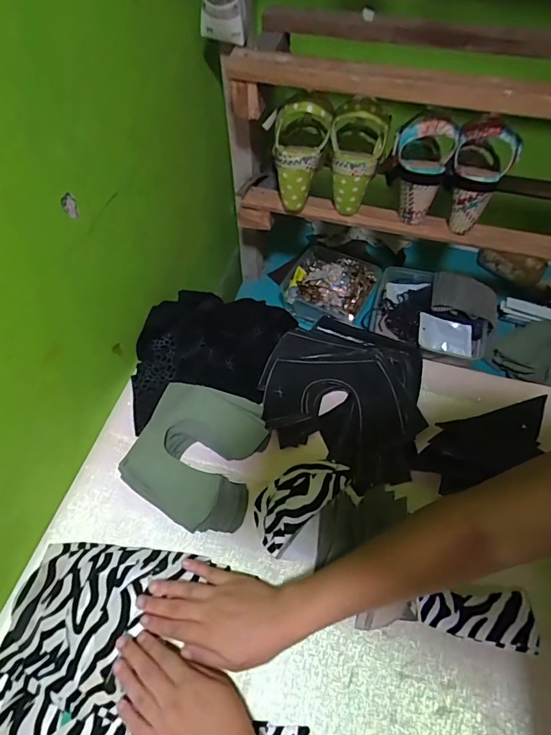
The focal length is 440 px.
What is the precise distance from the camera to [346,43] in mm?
647

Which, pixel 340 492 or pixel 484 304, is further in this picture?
pixel 484 304

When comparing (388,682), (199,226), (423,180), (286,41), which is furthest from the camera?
(199,226)

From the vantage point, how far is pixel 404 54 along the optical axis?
2.090ft

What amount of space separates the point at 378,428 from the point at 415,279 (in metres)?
0.418

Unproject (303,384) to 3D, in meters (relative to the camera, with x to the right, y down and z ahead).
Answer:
(0.040, 0.023, 0.614)

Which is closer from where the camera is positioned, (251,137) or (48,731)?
(48,731)

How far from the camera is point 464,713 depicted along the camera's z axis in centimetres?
43.5

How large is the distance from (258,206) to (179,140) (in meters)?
0.157

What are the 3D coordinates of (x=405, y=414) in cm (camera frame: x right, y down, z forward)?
(17.5, 6.3, 59.2)

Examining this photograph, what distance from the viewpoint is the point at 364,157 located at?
0.610m

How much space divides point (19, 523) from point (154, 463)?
15.6 cm

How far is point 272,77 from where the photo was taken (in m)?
0.561

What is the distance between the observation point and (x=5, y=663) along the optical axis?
0.445 metres

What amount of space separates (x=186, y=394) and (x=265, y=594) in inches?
10.02

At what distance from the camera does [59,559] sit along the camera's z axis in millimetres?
501

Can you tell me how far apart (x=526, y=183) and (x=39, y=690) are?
96.0 cm

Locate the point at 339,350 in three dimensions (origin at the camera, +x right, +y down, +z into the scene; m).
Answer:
(0.093, -0.024, 0.637)

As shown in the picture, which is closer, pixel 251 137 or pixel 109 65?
pixel 109 65

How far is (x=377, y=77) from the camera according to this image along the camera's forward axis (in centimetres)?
53.0

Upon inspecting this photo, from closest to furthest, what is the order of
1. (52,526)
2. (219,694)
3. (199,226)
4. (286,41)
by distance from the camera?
1. (219,694)
2. (52,526)
3. (286,41)
4. (199,226)

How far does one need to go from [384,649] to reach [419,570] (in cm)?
14.6

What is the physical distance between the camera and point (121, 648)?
42.7 centimetres
